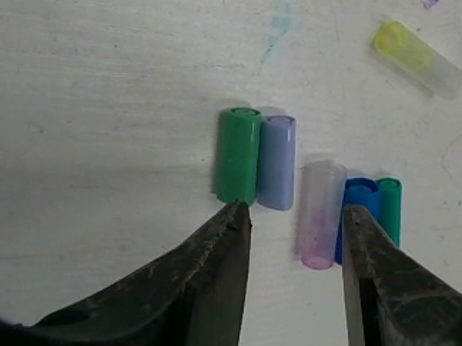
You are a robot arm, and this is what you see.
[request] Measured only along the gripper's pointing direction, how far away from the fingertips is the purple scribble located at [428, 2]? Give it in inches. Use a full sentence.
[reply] The approach depth from the fingertips to the purple scribble located at [428, 2] is about 3.5 inches.
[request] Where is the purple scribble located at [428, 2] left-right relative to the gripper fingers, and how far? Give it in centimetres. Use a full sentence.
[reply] For the fingers to line up with the purple scribble located at [428, 2], the hand should shift 4.6 centimetres right.
